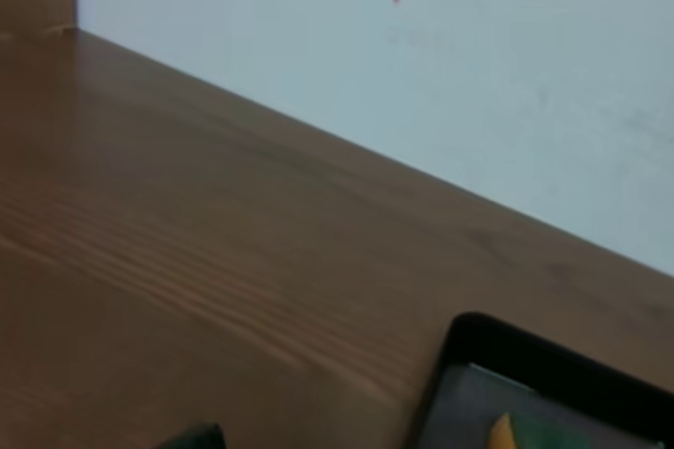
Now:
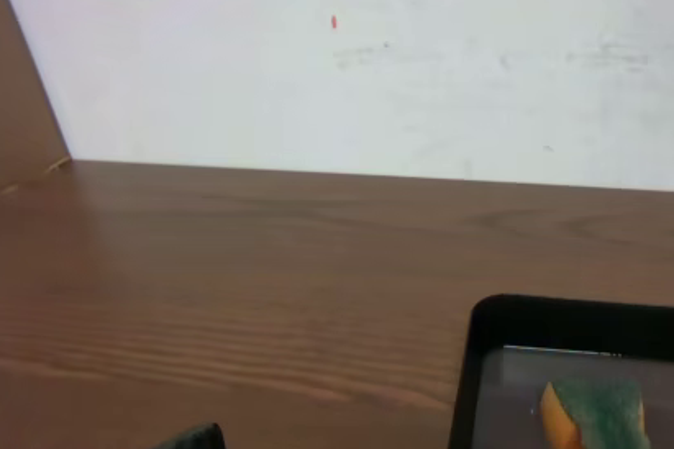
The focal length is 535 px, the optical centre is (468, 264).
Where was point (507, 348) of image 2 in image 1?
[472, 367]
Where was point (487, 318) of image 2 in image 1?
[462, 333]
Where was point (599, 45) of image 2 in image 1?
[636, 112]
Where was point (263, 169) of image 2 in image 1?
[274, 111]
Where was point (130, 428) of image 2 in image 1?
[73, 327]
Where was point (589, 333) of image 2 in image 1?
[551, 378]
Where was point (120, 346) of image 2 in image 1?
[83, 239]
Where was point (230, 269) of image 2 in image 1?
[217, 199]
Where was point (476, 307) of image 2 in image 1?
[456, 318]
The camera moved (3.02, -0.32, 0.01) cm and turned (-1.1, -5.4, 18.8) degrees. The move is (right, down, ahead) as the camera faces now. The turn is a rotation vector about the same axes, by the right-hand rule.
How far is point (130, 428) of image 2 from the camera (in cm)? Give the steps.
Same point in image 1: (73, 327)
Lens distortion: small
With the camera's turn undone = (73, 327) rotated by (1.1, 5.4, -18.8) degrees = (183, 422)
Shift in x = 183 - 130 = 53 px
Pixels from centre = 183 - 468 = -285 px
Depth = (focal length * move right - pixels from centre * move ahead) / shift = (535 * 3.02 - (-285) * 0.01) / 53 = (1615.7 - (-2.85)) / 53 = 1618.55 / 53 = 30.5 cm
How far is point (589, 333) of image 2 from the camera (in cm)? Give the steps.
Same point in image 1: (551, 378)
Lens distortion: small
With the camera's turn undone = (551, 378) rotated by (1.1, 5.4, -18.8) degrees = (634, 328)
Shift in x = 634 - 589 = 45 px
Pixels from centre = 634 - 468 = 166 px
Depth = (focal length * move right - pixels from centre * move ahead) / shift = (535 * 3.02 - 166 * 0.01) / 45 = (1615.7 - 1.66) / 45 = 1614.04 / 45 = 35.9 cm
